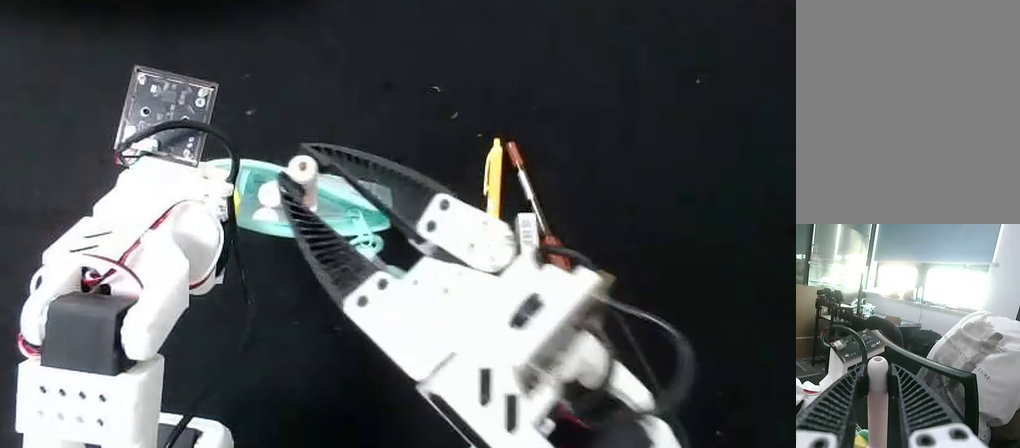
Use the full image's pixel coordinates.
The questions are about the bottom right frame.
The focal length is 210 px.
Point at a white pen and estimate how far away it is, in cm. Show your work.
Location: (876, 383)
Endpoints: (867, 401), (888, 401)
Size in pixels = 888 - 867 = 21 px
True size ≈ 1.3 cm
Depth = focal length × true size / size in pixels = 210 × 1.3 / 21 = 13.0 cm
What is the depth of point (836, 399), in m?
0.10
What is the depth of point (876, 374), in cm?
12.5
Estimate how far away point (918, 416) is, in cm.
8.5
